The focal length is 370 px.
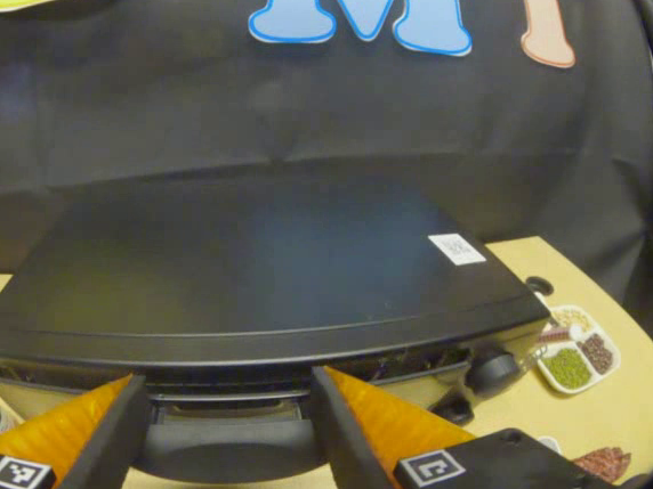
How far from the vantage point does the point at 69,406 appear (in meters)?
0.10

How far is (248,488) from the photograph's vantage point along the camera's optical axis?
24.0cm

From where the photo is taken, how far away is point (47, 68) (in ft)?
0.99

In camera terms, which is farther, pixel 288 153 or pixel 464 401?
pixel 288 153

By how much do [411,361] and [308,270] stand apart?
0.287 feet

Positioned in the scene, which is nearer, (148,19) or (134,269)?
(134,269)

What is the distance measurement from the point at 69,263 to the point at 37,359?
0.09 metres

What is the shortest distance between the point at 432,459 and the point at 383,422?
0.118ft

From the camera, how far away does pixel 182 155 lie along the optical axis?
1.431 feet

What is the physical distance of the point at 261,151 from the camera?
1.545 feet

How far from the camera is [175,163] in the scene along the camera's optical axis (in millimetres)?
439

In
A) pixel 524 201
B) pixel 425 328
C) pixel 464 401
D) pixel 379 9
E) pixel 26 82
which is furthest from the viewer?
pixel 524 201

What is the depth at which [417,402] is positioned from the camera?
0.712 ft

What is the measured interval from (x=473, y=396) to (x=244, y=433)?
0.603 ft

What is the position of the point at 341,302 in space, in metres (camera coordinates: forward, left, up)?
(0.196, -0.009, -0.035)

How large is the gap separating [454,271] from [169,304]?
0.18m

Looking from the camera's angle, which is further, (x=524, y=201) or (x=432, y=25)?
(x=524, y=201)

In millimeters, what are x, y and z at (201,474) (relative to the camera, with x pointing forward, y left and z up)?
(133, 48, -125)

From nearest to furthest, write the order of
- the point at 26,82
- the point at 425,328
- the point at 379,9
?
the point at 425,328 < the point at 26,82 < the point at 379,9

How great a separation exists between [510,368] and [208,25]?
1.606ft

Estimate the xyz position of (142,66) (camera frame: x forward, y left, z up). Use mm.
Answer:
(353, 211, 249)

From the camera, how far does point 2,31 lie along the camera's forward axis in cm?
24.2

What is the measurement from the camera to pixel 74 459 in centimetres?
6.6
